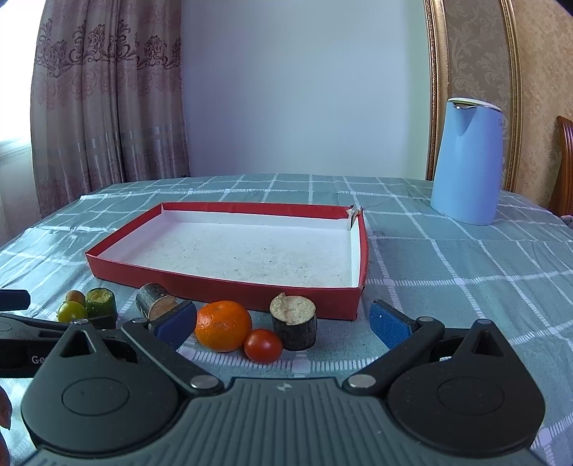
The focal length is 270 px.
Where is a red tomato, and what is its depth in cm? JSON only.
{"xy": [263, 347], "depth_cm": 18.2}
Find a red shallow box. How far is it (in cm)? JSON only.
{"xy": [245, 253], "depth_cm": 33.5}
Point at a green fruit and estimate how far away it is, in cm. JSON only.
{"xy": [70, 311], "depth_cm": 18.5}
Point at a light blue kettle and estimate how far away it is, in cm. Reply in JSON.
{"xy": [470, 159], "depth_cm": 38.6}
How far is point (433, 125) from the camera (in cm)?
83.4
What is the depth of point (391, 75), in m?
0.901
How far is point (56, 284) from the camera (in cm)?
26.2
